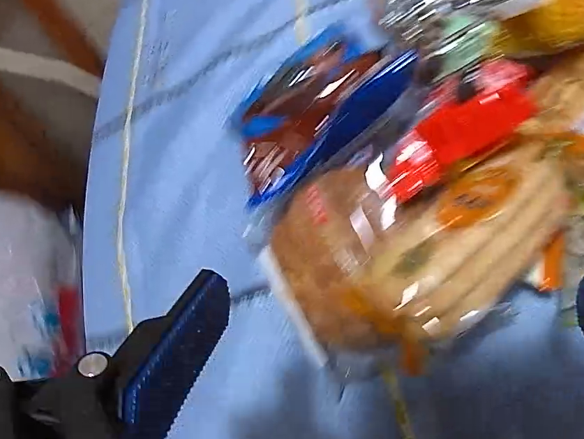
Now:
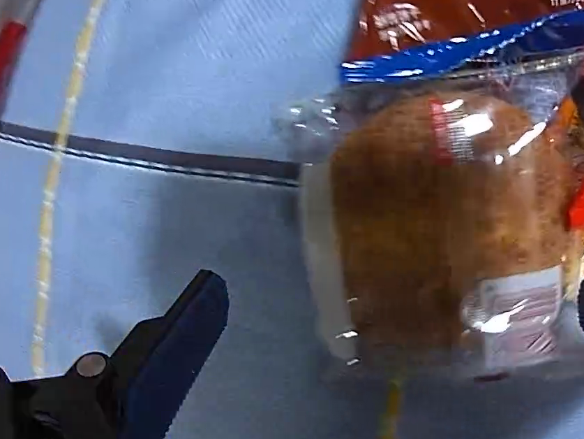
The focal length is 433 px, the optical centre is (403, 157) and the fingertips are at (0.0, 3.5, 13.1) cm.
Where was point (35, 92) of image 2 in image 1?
[99, 316]
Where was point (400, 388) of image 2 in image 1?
[398, 394]
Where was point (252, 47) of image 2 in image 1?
[223, 229]
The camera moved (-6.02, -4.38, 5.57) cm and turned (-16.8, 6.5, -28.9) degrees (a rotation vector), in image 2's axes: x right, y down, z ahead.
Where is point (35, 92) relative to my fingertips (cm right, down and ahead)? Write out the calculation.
Match in image 1: (99, 316)
Lens distortion: too large to triangulate
Depth by eye ≈ 14.6 cm
Right of the camera ≈ -17.3 cm
Down from the camera ≈ -3.0 cm
From the fingertips = (right, down, depth) - fingertips = (-17.3, -3.0, 14.6) - (0.0, 3.5, 13.1) = (-17.3, -6.5, 1.5) cm
Would the fingertips close on that exact spot? no
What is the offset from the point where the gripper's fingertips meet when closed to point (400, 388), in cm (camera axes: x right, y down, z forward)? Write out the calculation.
Match in image 1: (398, 394)
Lens distortion: significant, but it mostly cancels in the depth
Without the rotation = (398, 394) rotated by (16.8, -6.5, 28.9) degrees = (278, 216)
Shift in y = 216 - 388 = -172 px
Pixels from centre = 216 - 157 = 59 px
Depth = (focal length * move down - pixels from centre * move ahead) / shift = (433 * (-4.38) - 59 * 5.57) / (-172) = (-1896.54 - 328.63) / (-172) = -2225.17 / (-172) = 12.9 cm
Right of the camera ≈ -0.1 cm
Down from the camera ≈ 7.6 cm
From the fingertips = (right, down, depth) - fingertips = (-0.1, 7.6, 12.9) - (0.0, 3.5, 13.1) = (-0.1, 4.1, -0.2) cm
Would the fingertips close on that exact spot? no
